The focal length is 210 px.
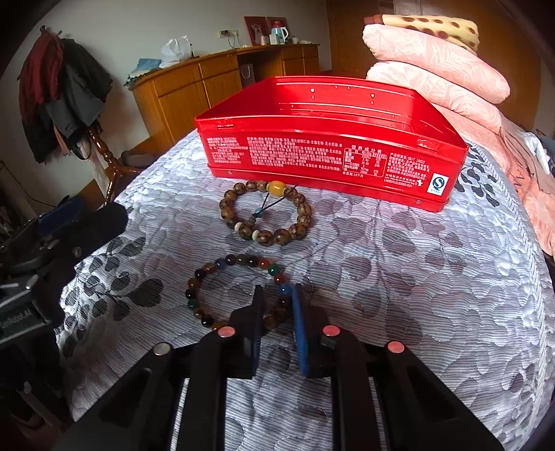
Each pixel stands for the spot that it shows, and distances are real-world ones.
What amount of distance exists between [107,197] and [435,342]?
169.5 centimetres

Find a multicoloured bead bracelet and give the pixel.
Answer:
[222, 274]

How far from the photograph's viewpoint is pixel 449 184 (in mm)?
129

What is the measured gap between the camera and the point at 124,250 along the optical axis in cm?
16.6

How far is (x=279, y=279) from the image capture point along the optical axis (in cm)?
13.3

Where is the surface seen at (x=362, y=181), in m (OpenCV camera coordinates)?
(0.070, -0.045, 0.163)

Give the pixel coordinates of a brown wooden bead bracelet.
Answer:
(265, 213)

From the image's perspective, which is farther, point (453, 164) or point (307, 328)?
point (453, 164)

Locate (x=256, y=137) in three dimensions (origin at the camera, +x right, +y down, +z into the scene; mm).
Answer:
(-18, -83, 164)

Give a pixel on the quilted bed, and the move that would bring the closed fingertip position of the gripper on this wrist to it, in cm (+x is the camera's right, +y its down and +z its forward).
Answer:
(399,278), offset (8.0, -0.9, -0.6)

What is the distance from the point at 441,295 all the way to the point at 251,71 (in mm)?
2102

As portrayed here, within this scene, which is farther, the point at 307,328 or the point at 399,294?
the point at 399,294

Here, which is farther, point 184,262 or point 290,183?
point 290,183

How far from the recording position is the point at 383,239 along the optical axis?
0.144m

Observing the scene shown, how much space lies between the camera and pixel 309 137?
14.9 cm

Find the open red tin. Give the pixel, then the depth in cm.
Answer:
(312,153), 16.0 cm

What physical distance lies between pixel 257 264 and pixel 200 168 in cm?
16.2

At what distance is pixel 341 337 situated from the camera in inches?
2.81

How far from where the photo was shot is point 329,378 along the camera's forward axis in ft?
0.301

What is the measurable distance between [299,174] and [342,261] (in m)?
0.086

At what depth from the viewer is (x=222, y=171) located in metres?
0.209
